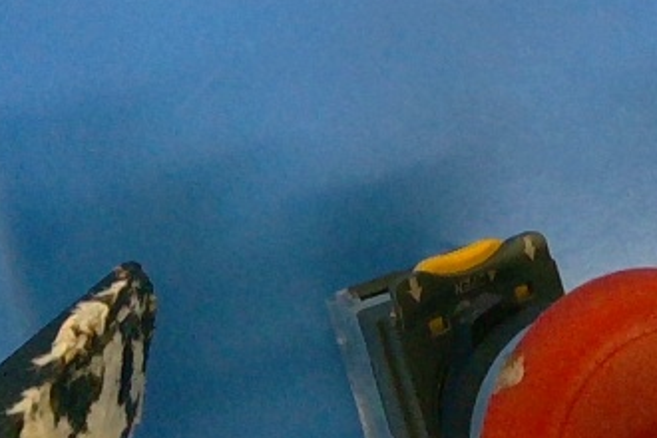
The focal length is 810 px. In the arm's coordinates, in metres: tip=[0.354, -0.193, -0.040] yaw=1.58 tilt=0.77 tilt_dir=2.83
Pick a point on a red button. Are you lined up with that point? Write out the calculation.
Red button: at (650, 435)
Where the gripper would land, going straight down: (490, 293)
Error right in the picture: about 0.005 m
Error up in the picture: about -0.013 m
Picture right, in the arm's axes = (cos(yaw), sin(yaw)) = (cos(1.58), sin(1.58)) = (-0.009, 1.000)
Picture up, in the arm's axes = (-sin(yaw), cos(yaw)) = (-1.000, -0.009)
Move = error right * picture right + error up * picture up = 0.005 * (-0.009, 1.000) + (-0.013) * (-1.000, -0.009) = (0.013, 0.005) m
Target = tip + move = (0.354, -0.193) + (0.013, 0.005) = (0.367, -0.188) m
Distance to move = sqrt(0.013^2 + 0.005^2) = 0.014 m
Lined up (within 0.02 m)? 0.014 < 0.02, so yes
